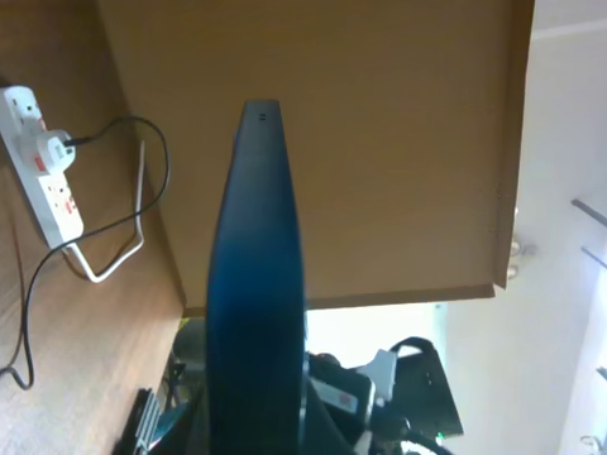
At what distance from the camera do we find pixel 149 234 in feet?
2.88

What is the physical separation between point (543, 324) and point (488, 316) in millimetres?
394

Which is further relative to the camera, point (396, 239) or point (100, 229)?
point (396, 239)

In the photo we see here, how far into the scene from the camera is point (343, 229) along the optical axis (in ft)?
3.20

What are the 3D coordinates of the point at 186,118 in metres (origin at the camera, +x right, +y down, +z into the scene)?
(-0.252, -0.235, 0.863)

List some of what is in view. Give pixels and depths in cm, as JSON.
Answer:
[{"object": "strip", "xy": [61, 215], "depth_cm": 51.4}]

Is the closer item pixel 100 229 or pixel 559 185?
pixel 100 229

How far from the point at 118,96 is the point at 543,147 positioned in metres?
2.56

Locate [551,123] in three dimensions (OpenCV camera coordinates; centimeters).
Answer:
(145.0, -61.2, 252.9)

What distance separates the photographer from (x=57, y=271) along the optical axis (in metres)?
0.53

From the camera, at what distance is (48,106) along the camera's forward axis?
55.9 centimetres

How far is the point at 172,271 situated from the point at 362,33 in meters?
0.68

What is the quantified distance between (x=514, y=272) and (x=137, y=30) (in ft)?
9.51

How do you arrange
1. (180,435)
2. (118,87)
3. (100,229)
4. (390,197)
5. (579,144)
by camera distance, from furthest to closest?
(579,144) → (390,197) → (118,87) → (100,229) → (180,435)

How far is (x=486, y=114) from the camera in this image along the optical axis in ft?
2.81

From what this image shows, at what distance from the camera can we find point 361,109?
0.85 metres

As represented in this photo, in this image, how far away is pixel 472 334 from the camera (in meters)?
3.19

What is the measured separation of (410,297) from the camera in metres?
1.06
